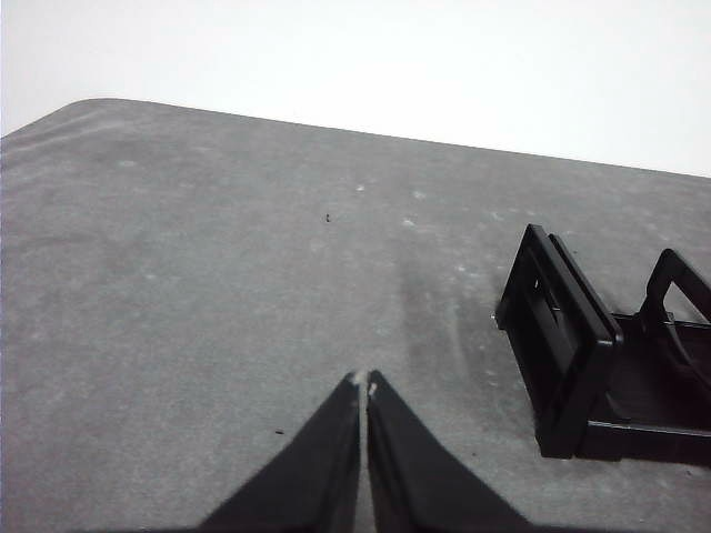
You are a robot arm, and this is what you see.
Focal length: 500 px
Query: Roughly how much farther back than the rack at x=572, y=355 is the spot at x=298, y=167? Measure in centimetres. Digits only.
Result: 31.6
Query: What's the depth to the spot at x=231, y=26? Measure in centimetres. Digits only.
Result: 63.6
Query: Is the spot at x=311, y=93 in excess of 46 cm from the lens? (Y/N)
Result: Y
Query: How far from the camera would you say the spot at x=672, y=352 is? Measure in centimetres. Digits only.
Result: 32.8
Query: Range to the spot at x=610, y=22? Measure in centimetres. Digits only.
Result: 61.9
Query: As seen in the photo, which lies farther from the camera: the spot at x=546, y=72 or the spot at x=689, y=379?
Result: spot at x=546, y=72
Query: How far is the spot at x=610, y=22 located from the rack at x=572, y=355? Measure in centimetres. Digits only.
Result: 53.9
